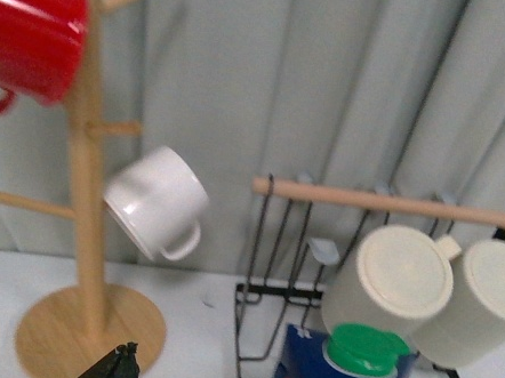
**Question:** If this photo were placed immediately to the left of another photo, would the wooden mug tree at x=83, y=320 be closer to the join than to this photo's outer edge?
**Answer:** no

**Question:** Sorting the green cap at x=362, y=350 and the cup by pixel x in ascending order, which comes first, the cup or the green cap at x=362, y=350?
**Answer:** the cup

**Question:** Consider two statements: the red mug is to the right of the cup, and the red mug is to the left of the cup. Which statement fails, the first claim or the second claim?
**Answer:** the first claim

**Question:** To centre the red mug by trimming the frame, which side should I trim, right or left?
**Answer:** right

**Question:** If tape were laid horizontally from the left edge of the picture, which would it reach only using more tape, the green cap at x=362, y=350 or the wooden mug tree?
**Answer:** the green cap

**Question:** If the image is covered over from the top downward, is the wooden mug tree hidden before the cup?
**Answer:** no

